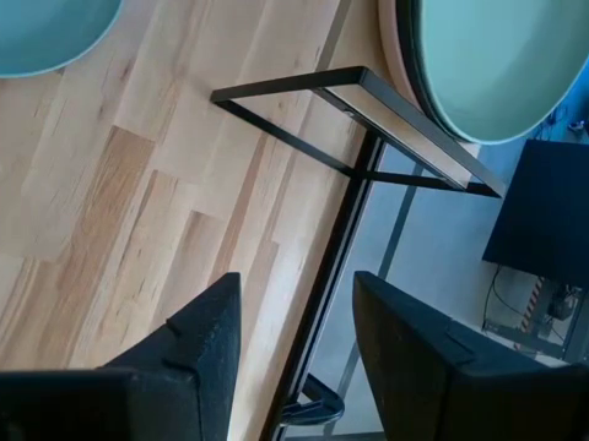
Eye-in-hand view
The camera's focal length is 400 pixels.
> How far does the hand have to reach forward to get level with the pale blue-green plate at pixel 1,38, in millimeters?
192 mm
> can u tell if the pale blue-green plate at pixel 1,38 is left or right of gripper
left
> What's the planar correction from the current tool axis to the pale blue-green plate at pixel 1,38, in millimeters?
left 185 mm, up 77 mm
